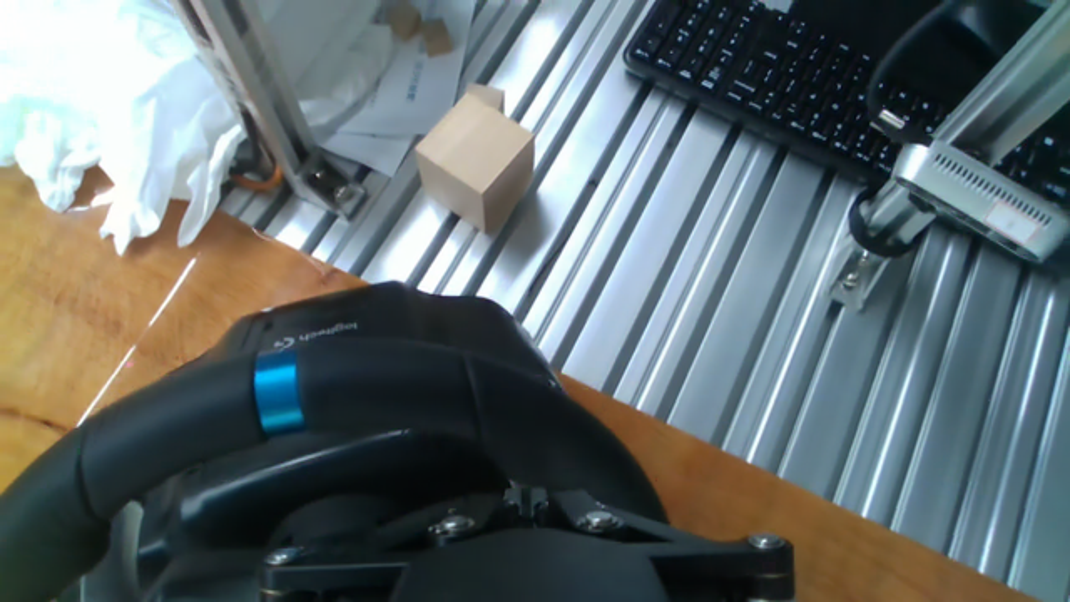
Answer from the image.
1. What's your best estimate of how long the blue strip is? Measure in mm.
26
